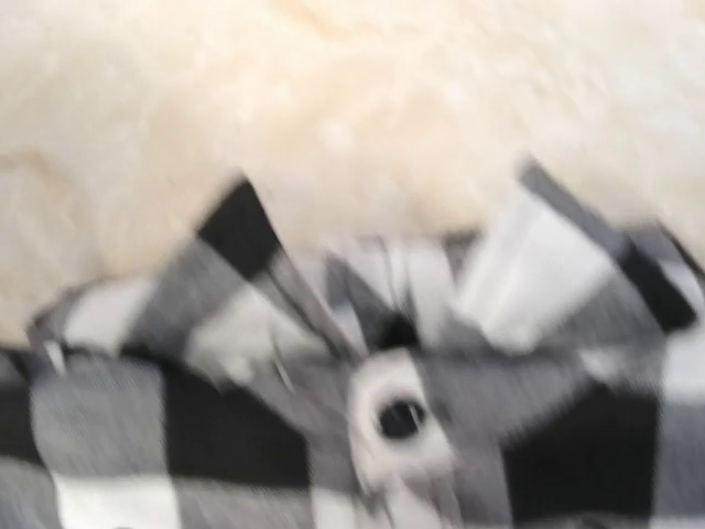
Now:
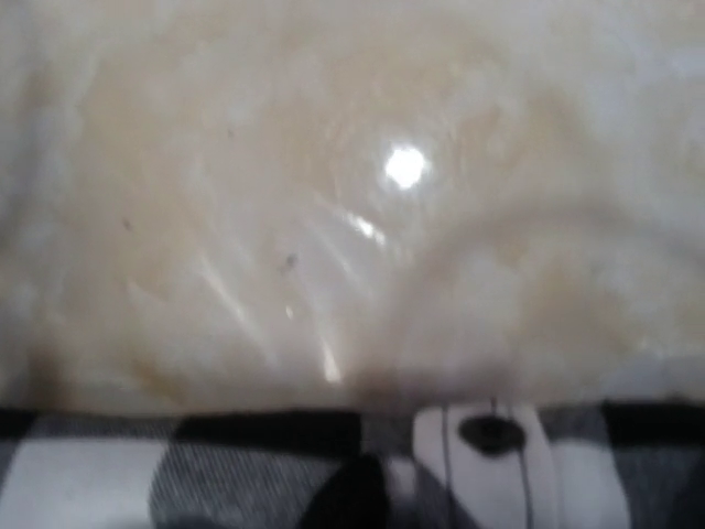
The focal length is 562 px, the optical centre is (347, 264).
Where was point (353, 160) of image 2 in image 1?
[319, 147]
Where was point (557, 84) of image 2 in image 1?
[440, 98]
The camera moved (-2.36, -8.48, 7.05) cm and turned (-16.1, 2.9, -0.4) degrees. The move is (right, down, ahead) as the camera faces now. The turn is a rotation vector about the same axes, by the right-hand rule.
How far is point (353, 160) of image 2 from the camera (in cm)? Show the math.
Match in image 1: (319, 147)
Lens distortion: small
Without the rotation = (319, 147) rotated by (16.1, -2.9, 0.4) degrees = (287, -34)
Disparity in y = -34 - 160 = -194 px
Pixels from centre = -34 - 264 = -298 px
Depth = (focal length * move down - pixels from centre * move ahead) / disparity = (562 * (-8.48) - (-298) * 7.05) / (-194) = (-4765.76 - (-2100.9)) / (-194) = -2664.86 / (-194) = 13.7 cm
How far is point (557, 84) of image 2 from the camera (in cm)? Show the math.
Match in image 1: (440, 98)
Lens distortion: too large to triangulate
Depth: about 13.0 cm
